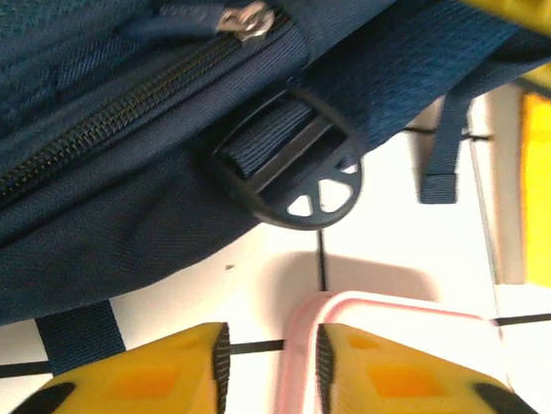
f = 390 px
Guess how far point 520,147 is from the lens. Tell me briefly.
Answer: The depth is 0.230 m.
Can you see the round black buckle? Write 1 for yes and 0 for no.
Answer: 1
